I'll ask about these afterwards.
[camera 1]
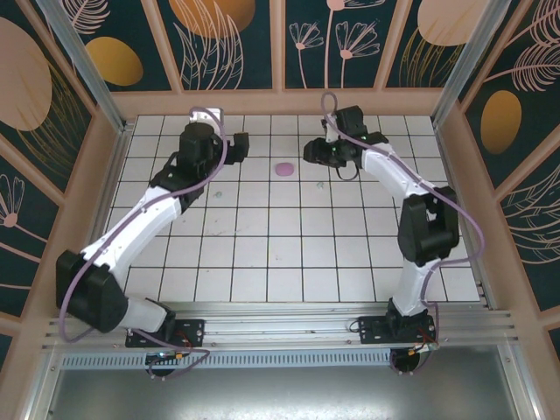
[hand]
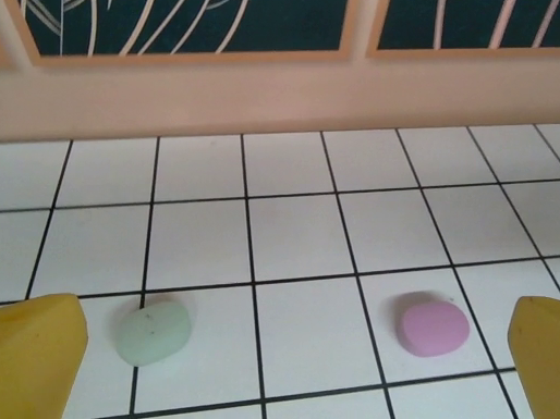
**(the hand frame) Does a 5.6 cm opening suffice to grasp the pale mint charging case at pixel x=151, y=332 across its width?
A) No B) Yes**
B)

